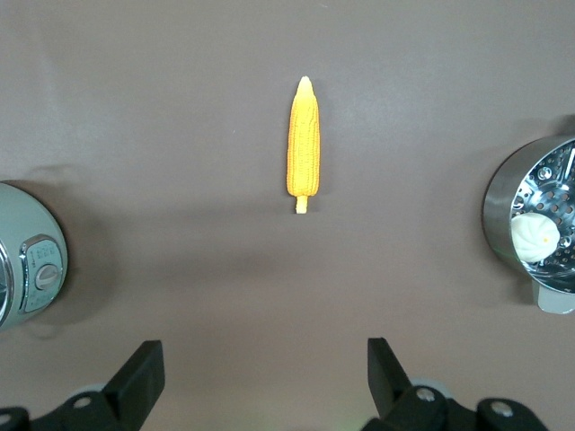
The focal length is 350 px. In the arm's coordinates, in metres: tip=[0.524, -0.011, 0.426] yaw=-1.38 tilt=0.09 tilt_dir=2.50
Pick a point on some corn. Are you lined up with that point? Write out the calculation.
Corn: at (304, 120)
Where the gripper would land: (296, 210)
Gap right in the image ≈ 0.012 m
Gap up in the image ≈ 0.139 m
Image right, in the arm's axes = (cos(yaw), sin(yaw)) = (cos(-1.38), sin(-1.38)) = (0.190, -0.982)
Image up, in the arm's axes = (-sin(yaw), cos(yaw)) = (0.982, 0.190)
Move = gap right × image right + gap up × image up = 0.012 × (0.190, -0.982) + 0.139 × (0.982, 0.190) = (0.139, 0.015) m
New position = tip + move = (0.524, -0.011) + (0.139, 0.015) = (0.663, 0.004) m
Length of the move = √(0.139² + 0.015²) = 0.140 m
Lined up (within 0.02 m)? 0.140 ≥ 0.02, so no
